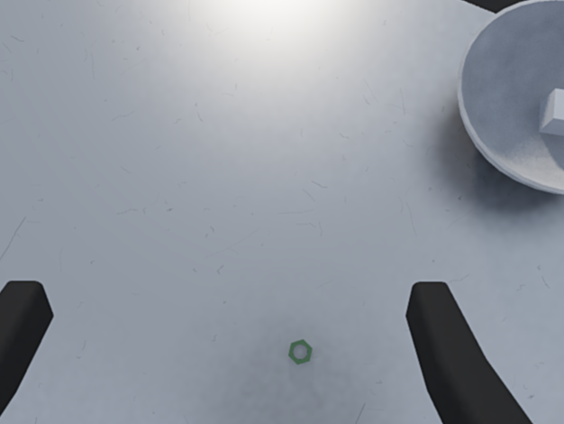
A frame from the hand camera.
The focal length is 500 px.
Please report the distance between the lens and the bowl at pixel (517,89).
(A) 16.3 inches
(B) 2.3 inches
(C) 8.5 inches
(D) 4.4 inches
-> A
What's the camera's distance to pixel (330,76)?
(A) 2.8 inches
(B) 5.1 inches
(C) 16.9 inches
(D) 9.3 inches
-> C
More than 10 inches between the camera and the cube at pixel (555,114)?
(A) No
(B) Yes
-> B
What's the distance between the cube at pixel (555,114) and the nut at pixel (292,352)?
(A) 10.5 inches
(B) 18.2 inches
-> A
Give the depth of the nut at pixel (292,352) relative to the camera.
(A) 7.5 inches
(B) 14.3 inches
(C) 4.0 inches
(D) 27.0 inches
-> B
